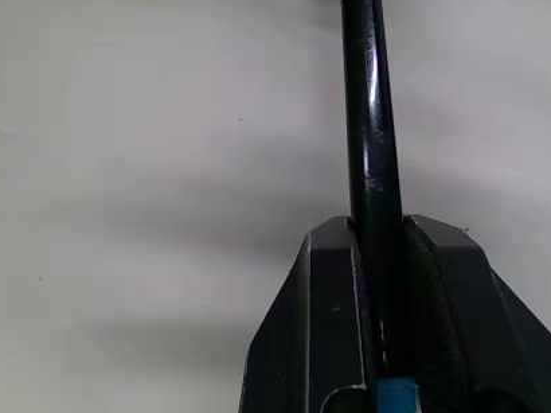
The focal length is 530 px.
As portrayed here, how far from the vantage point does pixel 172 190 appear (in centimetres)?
17.0

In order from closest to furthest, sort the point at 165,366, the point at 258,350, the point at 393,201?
the point at 258,350
the point at 393,201
the point at 165,366

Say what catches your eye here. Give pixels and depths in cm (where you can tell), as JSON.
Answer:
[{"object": "thin black marker", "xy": [367, 117], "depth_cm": 10.0}, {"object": "light-blue band", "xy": [393, 406]}]

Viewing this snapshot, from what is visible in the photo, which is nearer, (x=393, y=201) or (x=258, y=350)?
(x=258, y=350)

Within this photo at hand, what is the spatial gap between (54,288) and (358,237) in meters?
0.095

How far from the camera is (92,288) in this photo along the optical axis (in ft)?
0.496

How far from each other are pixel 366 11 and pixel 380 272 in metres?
0.054

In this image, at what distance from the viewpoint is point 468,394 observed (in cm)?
5.8

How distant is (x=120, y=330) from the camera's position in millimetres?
149

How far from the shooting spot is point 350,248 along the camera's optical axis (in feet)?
0.256

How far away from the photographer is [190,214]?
0.169m

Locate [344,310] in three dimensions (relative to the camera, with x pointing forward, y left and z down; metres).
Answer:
(0.067, -0.009, 0.013)

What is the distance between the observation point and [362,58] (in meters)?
0.104

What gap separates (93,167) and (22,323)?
49mm

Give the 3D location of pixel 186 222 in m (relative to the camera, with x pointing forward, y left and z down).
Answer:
(0.168, 0.028, 0.005)

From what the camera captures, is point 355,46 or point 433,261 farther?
point 355,46

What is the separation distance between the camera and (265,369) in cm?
6.5
